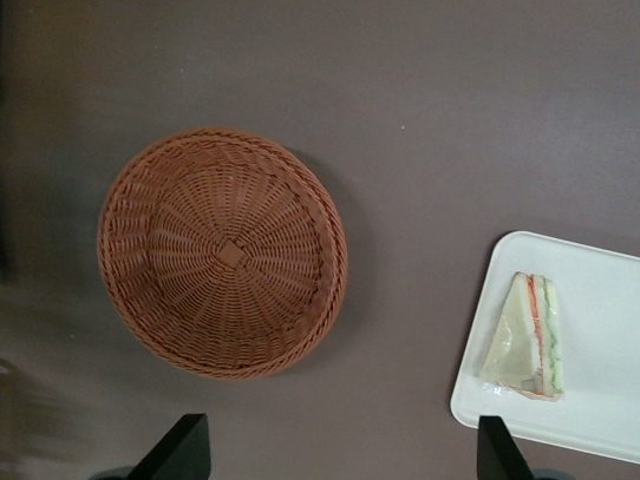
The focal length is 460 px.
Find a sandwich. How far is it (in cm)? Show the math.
Pixel: (529, 339)
Edge pixels: (517, 391), (553, 288)
Apparent size = sqrt((553 - 517)**2 + (391 - 288)**2) = 109 px
True size ~ 14.2 cm
Depth = focal length * true size / apparent size = 460 * 14.2 / 109 = 59.9 cm
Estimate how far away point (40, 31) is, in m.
0.530
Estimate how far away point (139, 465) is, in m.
0.116
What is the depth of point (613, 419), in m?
0.597
